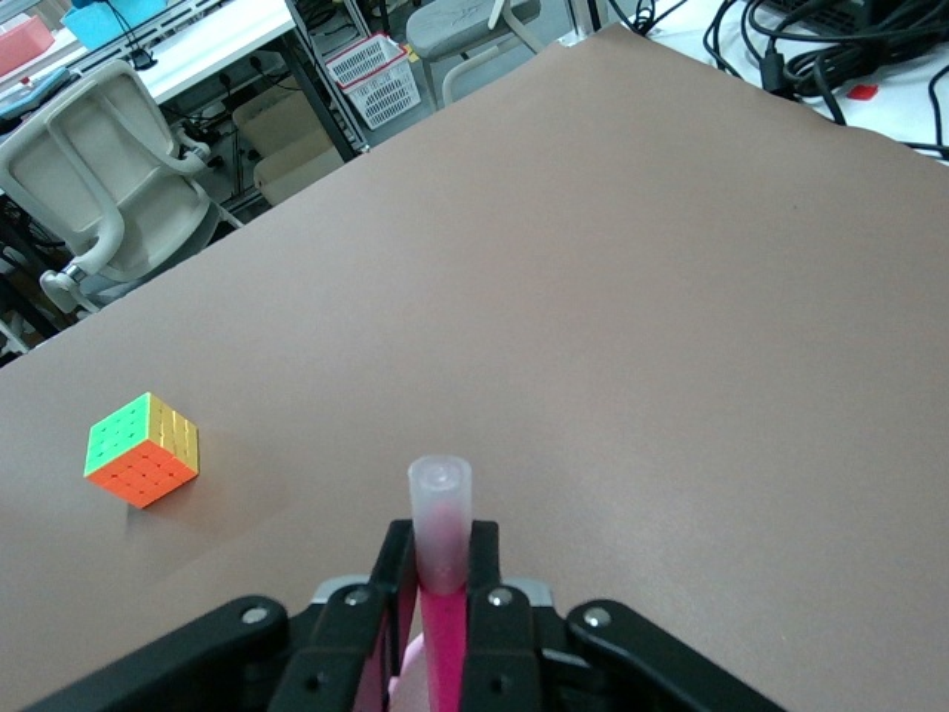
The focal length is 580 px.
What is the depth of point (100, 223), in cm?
141.3
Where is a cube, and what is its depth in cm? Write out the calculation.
Position in the image: (143, 448)
Opposite edges: (115, 411), (165, 493)
Size in the image = √((165 − 115)² + (493 − 411)²) = 96 px
Actual size ≈ 8.2 cm
Depth = focal length × actual size ÷ size in the image = 580 × 8.2 ÷ 96 = 49.5 cm
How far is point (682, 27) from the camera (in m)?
0.667
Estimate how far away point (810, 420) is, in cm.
32.6
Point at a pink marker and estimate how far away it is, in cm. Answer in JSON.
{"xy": [439, 478], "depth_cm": 14.2}
